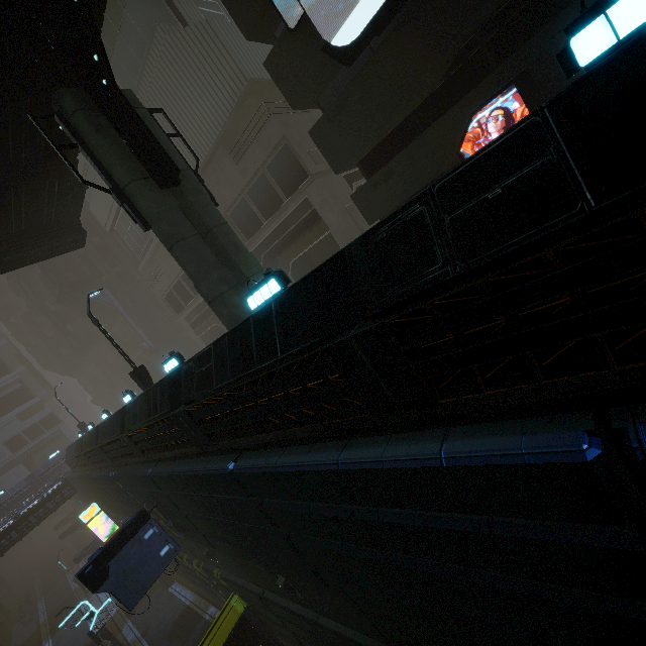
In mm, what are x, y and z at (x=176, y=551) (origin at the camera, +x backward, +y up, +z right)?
(-12242, -8665, -5566)

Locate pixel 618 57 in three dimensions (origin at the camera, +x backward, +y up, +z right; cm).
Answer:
(-208, 171, 190)

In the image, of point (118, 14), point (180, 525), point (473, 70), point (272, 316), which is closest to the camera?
point (272, 316)

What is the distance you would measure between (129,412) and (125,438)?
1264mm

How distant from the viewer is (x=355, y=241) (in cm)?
382

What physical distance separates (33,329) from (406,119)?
67.8 meters

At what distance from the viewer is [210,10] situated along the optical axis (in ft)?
75.7

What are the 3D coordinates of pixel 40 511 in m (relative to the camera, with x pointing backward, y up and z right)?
(-27.88, -16.25, -24.35)

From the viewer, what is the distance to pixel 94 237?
39219 millimetres

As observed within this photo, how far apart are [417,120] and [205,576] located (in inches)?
895

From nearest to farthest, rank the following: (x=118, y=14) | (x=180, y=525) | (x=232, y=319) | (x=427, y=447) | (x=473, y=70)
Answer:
1. (x=427, y=447)
2. (x=232, y=319)
3. (x=473, y=70)
4. (x=180, y=525)
5. (x=118, y=14)

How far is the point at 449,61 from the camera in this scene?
1054 centimetres

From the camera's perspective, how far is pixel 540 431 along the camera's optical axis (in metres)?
2.70

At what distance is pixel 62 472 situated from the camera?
36.4 metres

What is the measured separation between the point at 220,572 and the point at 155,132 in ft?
55.5

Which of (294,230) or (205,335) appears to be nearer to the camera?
(294,230)

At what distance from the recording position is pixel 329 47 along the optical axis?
35.8 ft

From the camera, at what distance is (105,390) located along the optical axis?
59375 millimetres

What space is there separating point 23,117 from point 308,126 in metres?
14.5

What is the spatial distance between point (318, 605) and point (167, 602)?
80.5ft

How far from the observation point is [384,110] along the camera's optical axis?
1137 centimetres

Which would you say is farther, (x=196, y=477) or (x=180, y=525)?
(x=180, y=525)

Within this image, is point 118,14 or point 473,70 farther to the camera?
point 118,14
